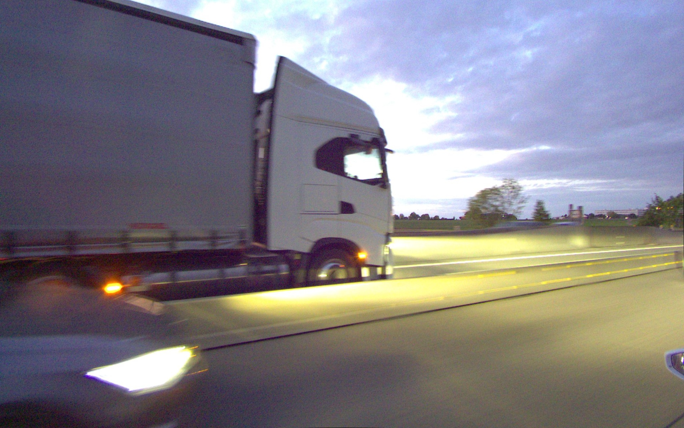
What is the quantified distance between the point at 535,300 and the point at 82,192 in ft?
23.8

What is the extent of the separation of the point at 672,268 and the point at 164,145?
1058 cm

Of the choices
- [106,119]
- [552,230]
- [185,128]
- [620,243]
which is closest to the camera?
[106,119]

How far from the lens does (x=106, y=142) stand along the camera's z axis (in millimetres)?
4260

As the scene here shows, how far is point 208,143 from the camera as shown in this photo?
4.87 metres

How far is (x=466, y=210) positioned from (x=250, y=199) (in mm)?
51575

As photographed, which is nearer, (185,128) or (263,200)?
(185,128)

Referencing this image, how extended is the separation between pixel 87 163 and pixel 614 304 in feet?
27.7

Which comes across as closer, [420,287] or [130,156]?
[130,156]

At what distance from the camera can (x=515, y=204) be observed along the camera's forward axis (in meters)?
53.6

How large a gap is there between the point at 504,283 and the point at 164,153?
609 centimetres

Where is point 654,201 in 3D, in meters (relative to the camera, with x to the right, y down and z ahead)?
(69.93, -3.32, 79.24)

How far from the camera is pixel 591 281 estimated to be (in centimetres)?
840

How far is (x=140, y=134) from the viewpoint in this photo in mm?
4432

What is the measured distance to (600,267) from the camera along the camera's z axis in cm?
861

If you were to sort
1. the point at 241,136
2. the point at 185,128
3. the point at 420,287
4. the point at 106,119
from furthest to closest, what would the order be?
the point at 420,287, the point at 241,136, the point at 185,128, the point at 106,119

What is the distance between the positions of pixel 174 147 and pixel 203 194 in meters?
0.70

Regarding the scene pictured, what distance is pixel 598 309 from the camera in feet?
19.3

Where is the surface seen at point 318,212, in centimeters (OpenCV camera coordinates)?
(-43, -6, 570)

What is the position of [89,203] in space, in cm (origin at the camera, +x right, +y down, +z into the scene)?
(-304, -15, 418)

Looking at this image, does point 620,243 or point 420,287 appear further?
point 620,243

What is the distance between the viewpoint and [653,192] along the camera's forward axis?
7905 centimetres

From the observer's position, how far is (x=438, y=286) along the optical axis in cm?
573
